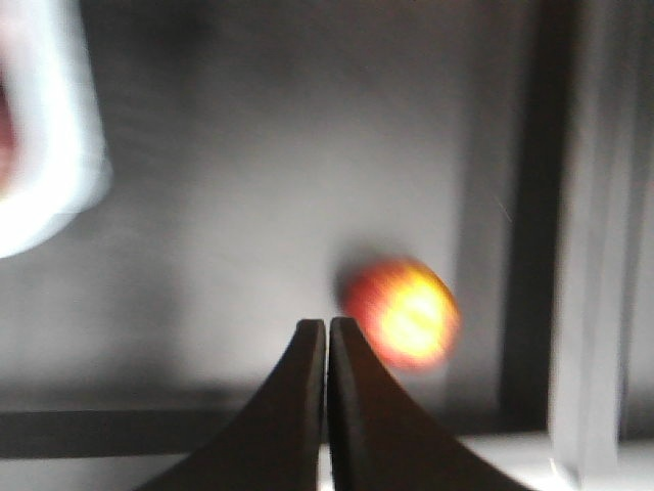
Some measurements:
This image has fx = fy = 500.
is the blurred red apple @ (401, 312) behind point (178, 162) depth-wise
no
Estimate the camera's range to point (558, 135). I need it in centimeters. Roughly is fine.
34 centimeters.
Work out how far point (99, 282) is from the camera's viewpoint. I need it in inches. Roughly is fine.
14 inches or so.
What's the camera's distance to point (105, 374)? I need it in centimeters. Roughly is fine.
It's roughly 36 centimeters from the lens.
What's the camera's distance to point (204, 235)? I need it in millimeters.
Roughly 369 millimeters from the viewpoint.
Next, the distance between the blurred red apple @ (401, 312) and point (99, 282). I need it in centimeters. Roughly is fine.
I'd say 21 centimeters.
